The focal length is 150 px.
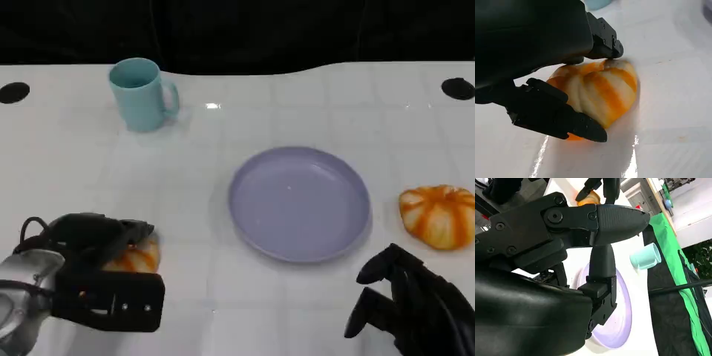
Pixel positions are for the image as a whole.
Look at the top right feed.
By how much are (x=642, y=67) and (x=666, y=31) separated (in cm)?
7.2

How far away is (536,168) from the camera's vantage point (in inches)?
5.85

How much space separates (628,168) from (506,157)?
14.2cm

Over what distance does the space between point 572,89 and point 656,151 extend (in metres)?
0.087

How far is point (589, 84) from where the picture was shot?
0.134 metres

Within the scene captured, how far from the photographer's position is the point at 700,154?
0.107 metres

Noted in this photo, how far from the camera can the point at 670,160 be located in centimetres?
11.1

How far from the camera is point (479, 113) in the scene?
0.250 m

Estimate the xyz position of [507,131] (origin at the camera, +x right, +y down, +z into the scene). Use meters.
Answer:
(-0.120, 0.057, 0.196)

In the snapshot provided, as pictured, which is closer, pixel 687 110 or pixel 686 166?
pixel 686 166

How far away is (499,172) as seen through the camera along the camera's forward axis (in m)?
0.162

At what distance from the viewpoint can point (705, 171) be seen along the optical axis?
100 mm

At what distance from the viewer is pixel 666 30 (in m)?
0.204

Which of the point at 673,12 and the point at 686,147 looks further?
the point at 673,12

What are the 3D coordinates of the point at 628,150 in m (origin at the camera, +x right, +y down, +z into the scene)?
(0.029, 0.053, 0.127)

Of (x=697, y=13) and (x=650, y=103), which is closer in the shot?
(x=650, y=103)
